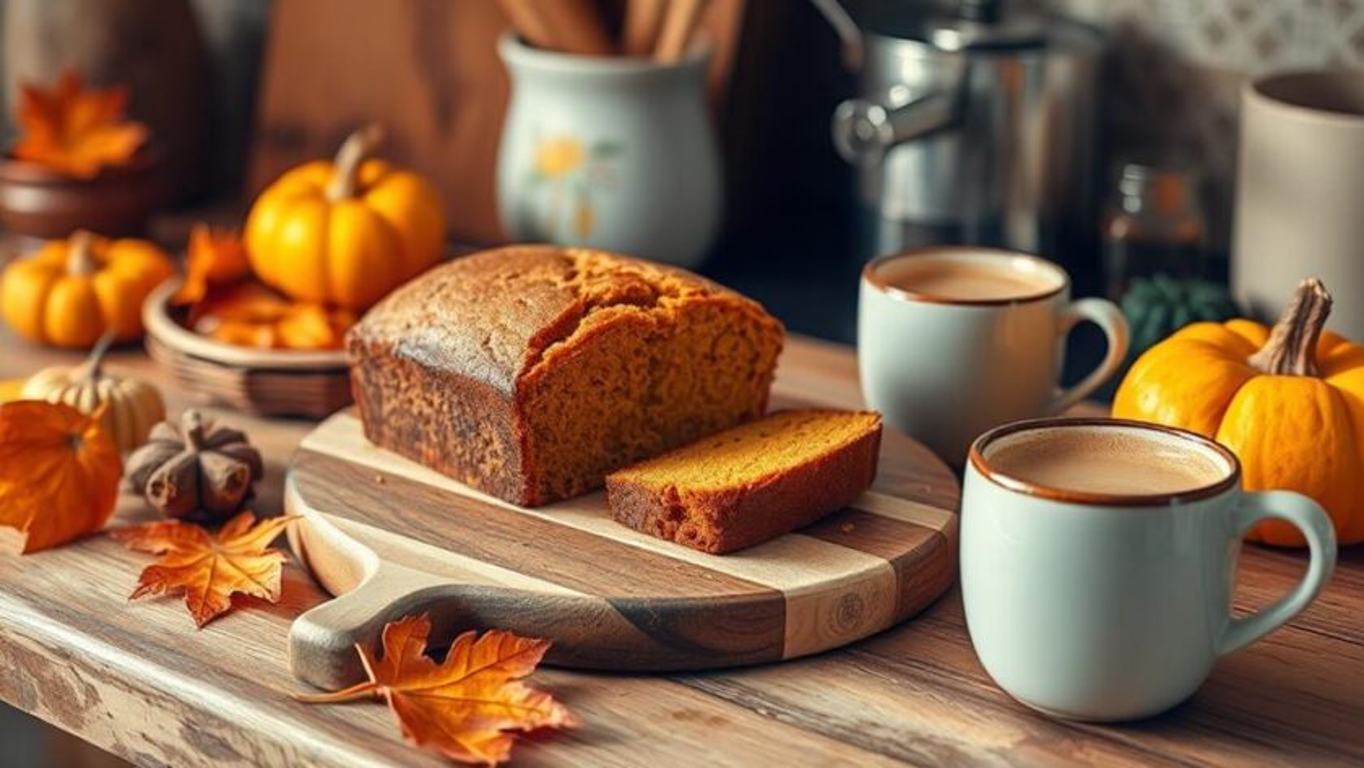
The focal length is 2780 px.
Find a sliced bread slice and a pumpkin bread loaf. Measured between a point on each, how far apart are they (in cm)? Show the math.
Sliced bread slice: at (749, 479), depth: about 102.9 cm
Pumpkin bread loaf: at (556, 366), depth: about 106.1 cm
Gap in the image plane: about 8.4 cm
Depth gap = 106.1 - 102.9 = 3.2 cm
Total distance = sqrt(gap in the image plane^2 + depth gap^2) = sqrt(8.4^2 + 3.2^2) = 9.0 cm
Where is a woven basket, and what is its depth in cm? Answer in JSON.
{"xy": [246, 369], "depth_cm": 120.3}
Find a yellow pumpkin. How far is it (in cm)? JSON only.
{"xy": [345, 228], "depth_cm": 126.1}
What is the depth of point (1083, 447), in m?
0.973
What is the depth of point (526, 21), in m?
1.336
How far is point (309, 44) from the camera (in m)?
1.496
